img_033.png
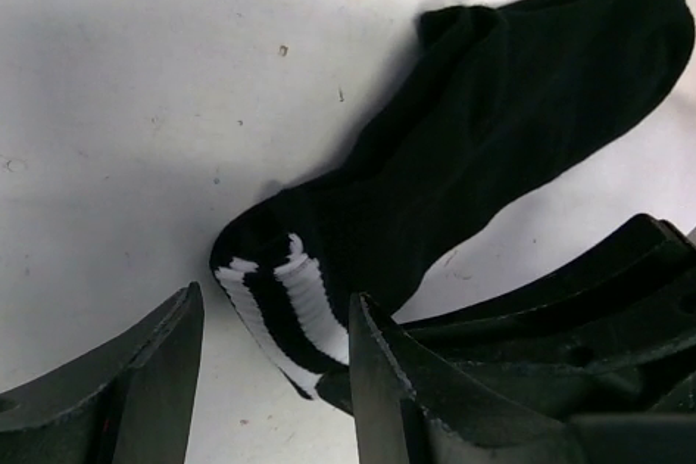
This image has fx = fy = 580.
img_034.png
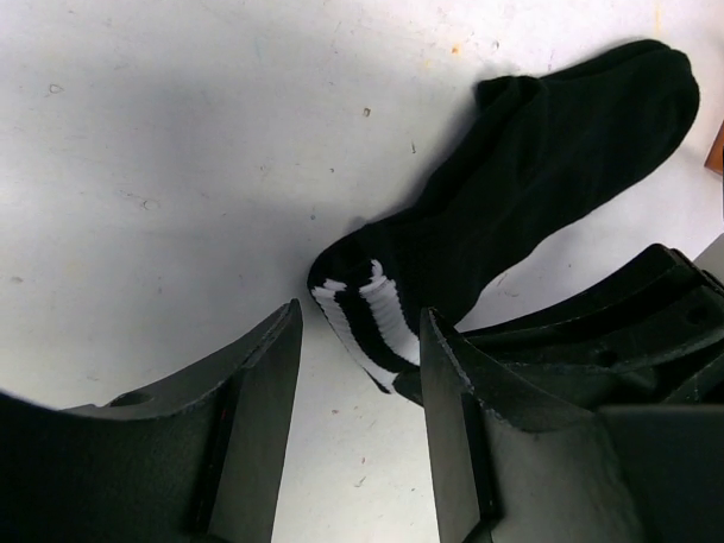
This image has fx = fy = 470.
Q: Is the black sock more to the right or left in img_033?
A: right
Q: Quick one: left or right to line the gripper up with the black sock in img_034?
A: right
